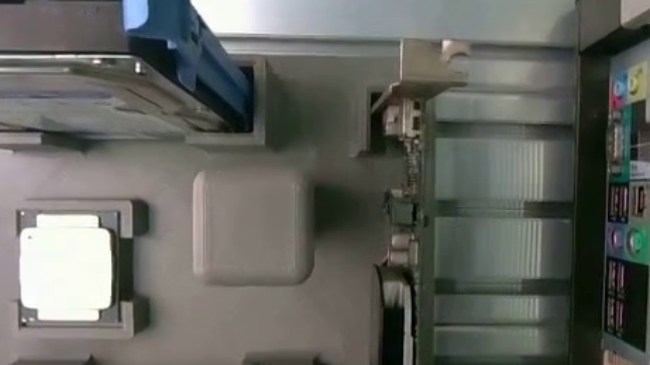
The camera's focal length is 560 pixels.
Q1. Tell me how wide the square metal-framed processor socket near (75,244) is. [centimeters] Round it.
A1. 5 centimeters

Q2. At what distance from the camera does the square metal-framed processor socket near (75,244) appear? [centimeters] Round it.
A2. 26 centimeters

